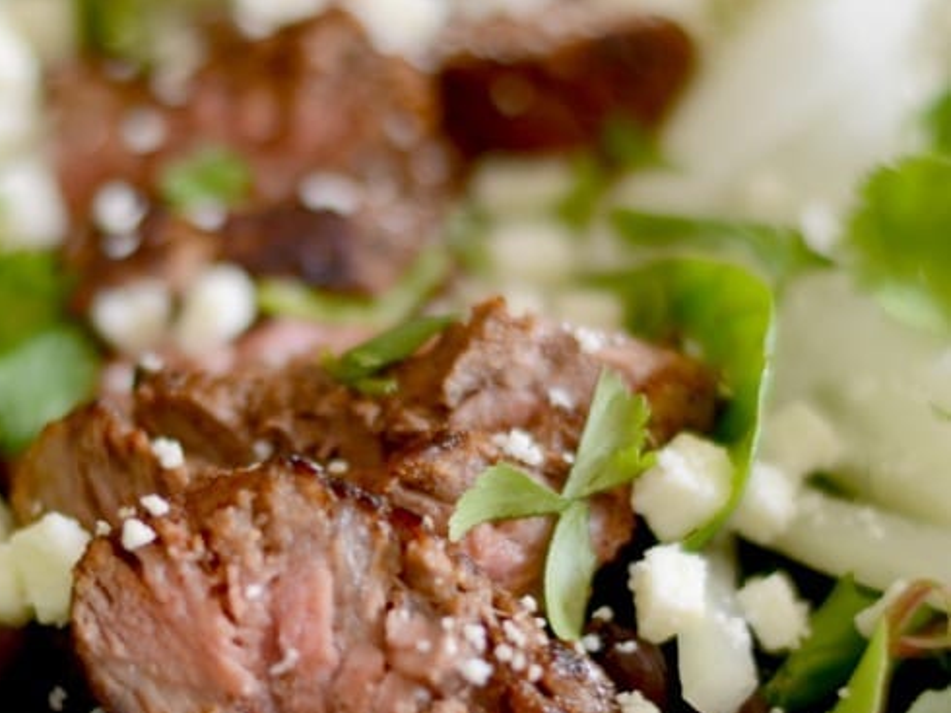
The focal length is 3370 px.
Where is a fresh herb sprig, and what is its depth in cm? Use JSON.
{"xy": [573, 502], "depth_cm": 34.1}
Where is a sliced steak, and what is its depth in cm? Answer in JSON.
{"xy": [375, 434], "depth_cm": 34.9}
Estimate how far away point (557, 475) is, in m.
0.344
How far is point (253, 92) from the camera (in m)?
0.410
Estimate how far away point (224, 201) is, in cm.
40.3
